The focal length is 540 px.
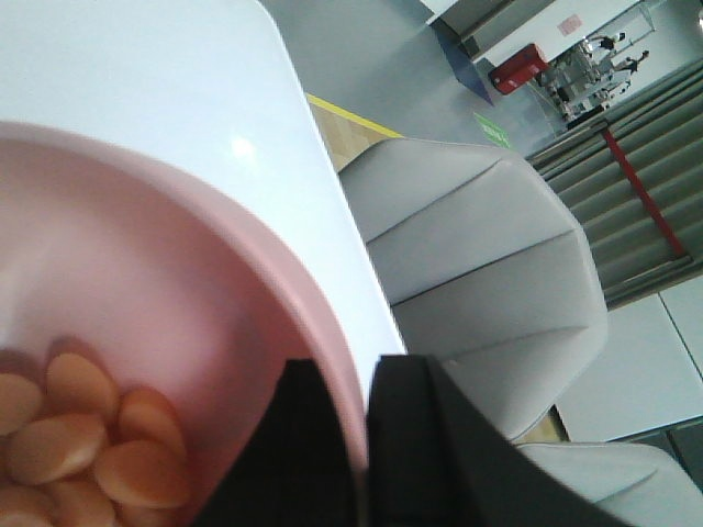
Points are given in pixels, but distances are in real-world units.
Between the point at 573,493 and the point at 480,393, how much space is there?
2.430ft

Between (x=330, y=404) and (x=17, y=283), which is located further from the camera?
(x=17, y=283)

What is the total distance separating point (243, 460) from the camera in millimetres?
85

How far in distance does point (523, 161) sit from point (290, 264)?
2.780ft

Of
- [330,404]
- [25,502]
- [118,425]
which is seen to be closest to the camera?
[330,404]

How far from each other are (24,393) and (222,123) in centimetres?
44.5

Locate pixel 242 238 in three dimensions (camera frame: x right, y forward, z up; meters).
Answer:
(-0.021, 0.105, 0.002)

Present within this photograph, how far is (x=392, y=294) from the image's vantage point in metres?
0.94

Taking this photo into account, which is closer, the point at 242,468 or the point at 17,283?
the point at 242,468

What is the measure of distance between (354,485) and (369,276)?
0.56 m

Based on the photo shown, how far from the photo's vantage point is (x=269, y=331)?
148 mm

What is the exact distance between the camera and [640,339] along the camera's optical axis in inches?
103.38

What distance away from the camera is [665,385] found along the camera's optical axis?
2.53 m

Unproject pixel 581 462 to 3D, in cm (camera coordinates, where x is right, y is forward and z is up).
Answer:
(31.2, 73.1, -28.4)

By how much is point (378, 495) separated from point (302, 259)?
477 millimetres

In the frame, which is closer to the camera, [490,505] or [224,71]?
[490,505]

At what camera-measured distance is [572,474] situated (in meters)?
0.73

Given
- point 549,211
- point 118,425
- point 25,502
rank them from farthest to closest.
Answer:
1. point 549,211
2. point 118,425
3. point 25,502

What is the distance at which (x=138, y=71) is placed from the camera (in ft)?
1.64

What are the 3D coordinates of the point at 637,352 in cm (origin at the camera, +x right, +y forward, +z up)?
(139.0, 262.4, -49.1)

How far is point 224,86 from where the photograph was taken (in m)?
0.59

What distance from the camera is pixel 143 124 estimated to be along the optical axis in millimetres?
471

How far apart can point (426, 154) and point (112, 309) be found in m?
0.74
